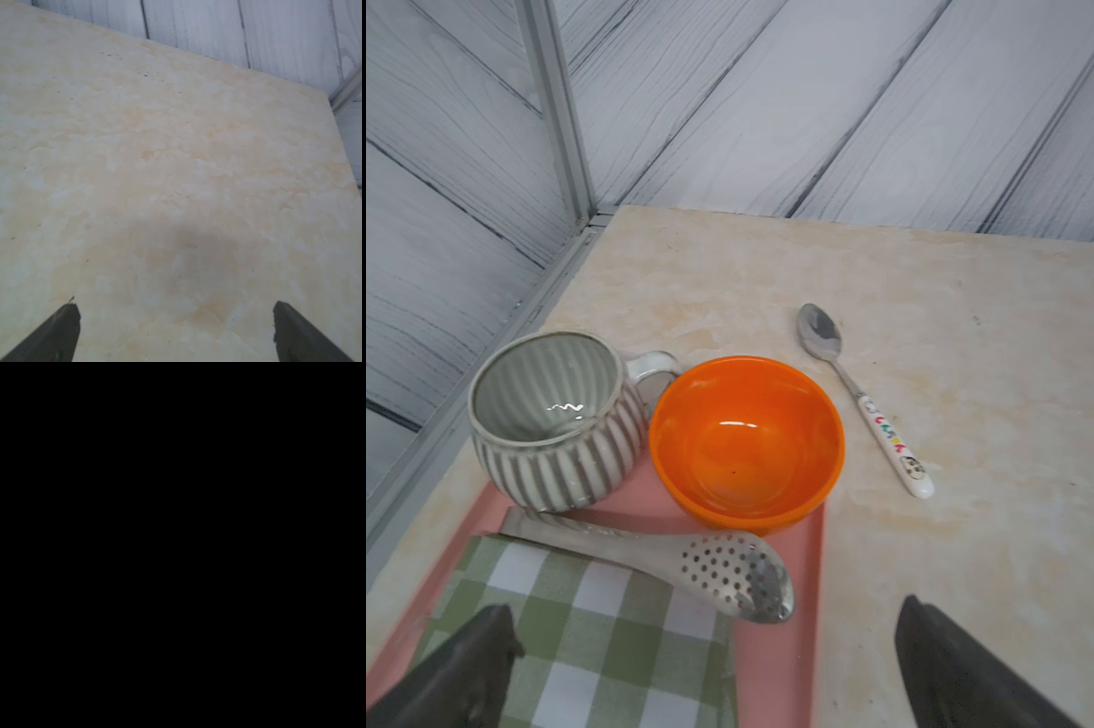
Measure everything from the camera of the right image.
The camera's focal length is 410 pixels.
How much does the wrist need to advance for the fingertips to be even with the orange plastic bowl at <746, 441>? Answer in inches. 6.5 inches from the fingertips.
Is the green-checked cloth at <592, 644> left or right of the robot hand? That's left.
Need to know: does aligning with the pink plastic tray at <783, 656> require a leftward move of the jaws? Nope.
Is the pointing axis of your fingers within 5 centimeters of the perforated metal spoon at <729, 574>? Nope.
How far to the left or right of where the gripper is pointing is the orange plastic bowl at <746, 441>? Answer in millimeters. Maybe 34 millimeters to the right.
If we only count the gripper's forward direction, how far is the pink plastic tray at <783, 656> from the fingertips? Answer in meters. About 0.068 meters, forward only.
